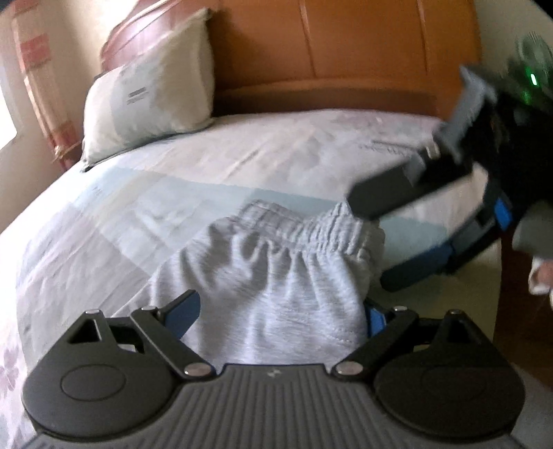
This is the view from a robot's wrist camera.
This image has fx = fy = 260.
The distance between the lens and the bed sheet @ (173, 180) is 43.1 centimeters.
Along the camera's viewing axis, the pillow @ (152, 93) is 56.1 centimeters out.
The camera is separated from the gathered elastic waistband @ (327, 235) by 19.1 centimeters.
